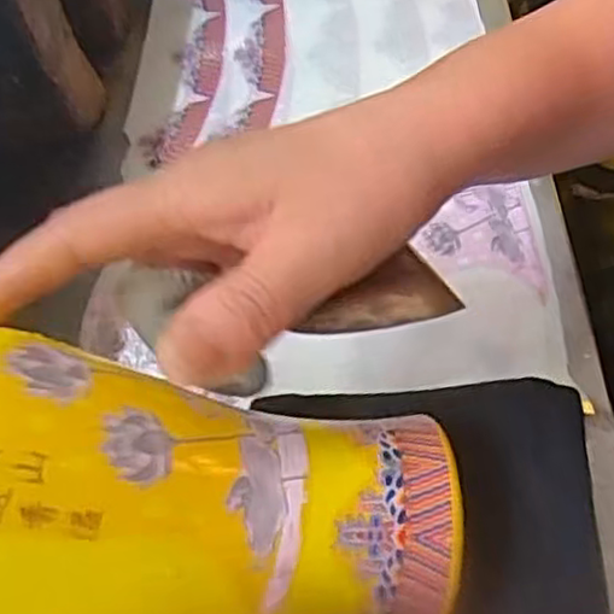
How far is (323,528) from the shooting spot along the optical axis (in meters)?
0.23

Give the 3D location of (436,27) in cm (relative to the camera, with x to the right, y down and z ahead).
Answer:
(9.1, -19.8, 52.5)

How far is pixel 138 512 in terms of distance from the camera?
0.21 meters

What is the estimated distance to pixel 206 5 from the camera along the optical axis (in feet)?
1.84

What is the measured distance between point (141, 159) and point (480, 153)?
288 mm

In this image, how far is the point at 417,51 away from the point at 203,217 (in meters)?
0.33

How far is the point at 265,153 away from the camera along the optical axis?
0.787ft

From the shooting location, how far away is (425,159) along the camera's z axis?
0.23 metres

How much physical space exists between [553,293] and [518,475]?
0.425 ft

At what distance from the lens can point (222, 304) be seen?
21.8cm

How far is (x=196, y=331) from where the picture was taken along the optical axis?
0.700 feet

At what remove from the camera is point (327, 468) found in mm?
241

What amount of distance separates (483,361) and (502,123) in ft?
0.52

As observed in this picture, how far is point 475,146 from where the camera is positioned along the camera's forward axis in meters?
0.24

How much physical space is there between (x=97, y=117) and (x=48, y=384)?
319 mm

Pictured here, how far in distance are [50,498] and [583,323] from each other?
10.54 inches

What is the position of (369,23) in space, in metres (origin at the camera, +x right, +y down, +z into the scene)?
(0.044, -0.199, 0.527)

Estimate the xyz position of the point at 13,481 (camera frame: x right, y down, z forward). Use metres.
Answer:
(-0.065, 0.038, 0.202)
